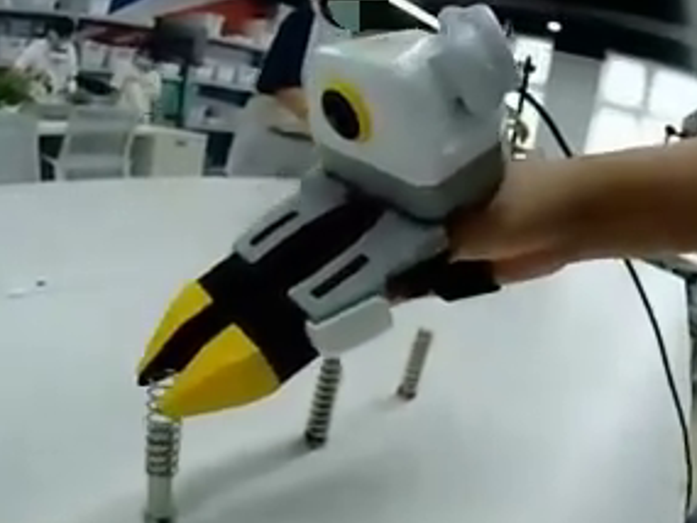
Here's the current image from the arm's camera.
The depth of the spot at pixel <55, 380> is 31.1 centimeters.
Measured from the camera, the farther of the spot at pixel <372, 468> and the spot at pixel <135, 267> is the spot at pixel <135, 267>.
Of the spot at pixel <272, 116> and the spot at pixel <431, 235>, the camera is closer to the spot at pixel <431, 235>.
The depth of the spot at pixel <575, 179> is 22.3 centimeters.
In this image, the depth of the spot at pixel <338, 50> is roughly 19.4 centimeters.
